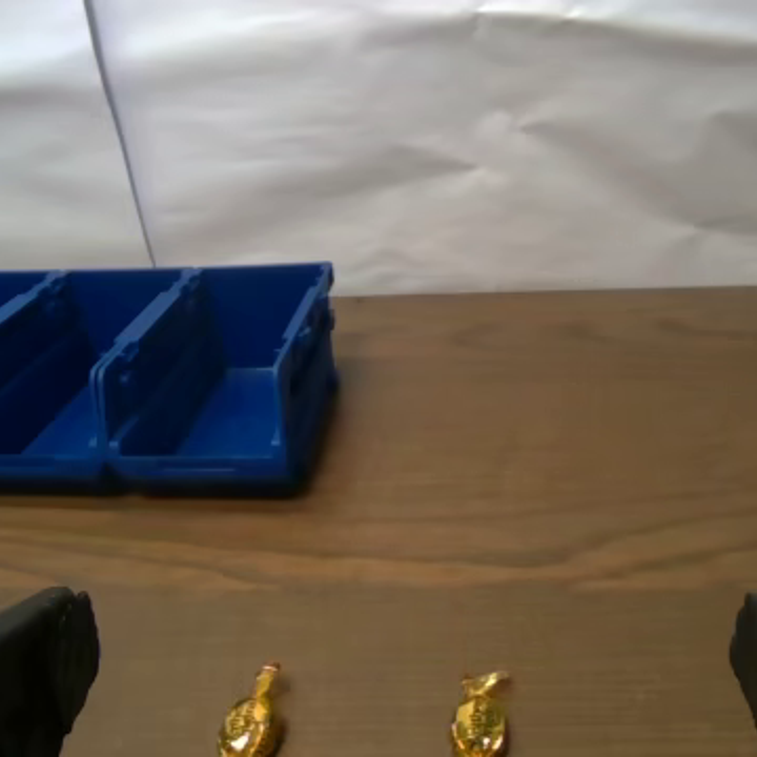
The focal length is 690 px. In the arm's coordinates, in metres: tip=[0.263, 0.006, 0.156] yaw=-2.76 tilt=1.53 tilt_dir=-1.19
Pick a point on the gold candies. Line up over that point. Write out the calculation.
Gold candies: pixel (251, 718)
Where the gripper would land: below the picture
Offset right in the picture ≈ -0.074 m
Offset up in the picture ≈ 0.086 m
Picture right, in the arm's axes = (cos(yaw), sin(yaw)) = (cos(-2.76), sin(-2.76)) = (-0.928, -0.372)
Picture up, in the arm's axes = (-sin(yaw), cos(yaw)) = (0.372, -0.928)
Move = offset right × picture right + offset up × picture up = -0.074 × (-0.928, -0.372) + 0.086 × (0.372, -0.928) = (0.101, -0.052) m
Goal = tip + move = (0.263, 0.006) + (0.101, -0.052) = (0.364, -0.046) m
Distance to move = √(0.101² + (-0.052)²) = 0.114 m
Already lined up (within 0.02 m)? 0.114 ≥ 0.02, so no
